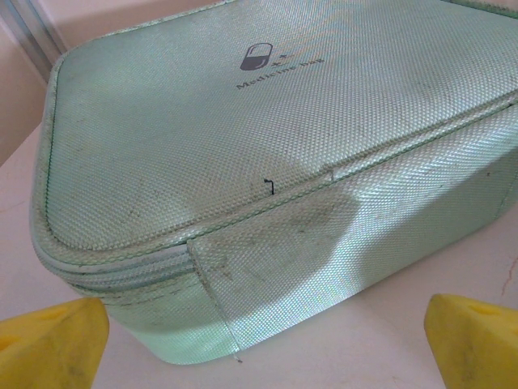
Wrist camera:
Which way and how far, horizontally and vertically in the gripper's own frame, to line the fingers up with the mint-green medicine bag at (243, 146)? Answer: 8 millimeters to the left, then 34 millimeters up.
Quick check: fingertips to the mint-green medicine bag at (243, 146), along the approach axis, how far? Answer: Roughly 53 millimeters.
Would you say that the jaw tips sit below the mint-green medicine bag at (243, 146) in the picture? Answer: Yes.
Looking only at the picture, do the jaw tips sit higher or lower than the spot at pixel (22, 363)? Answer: Higher.
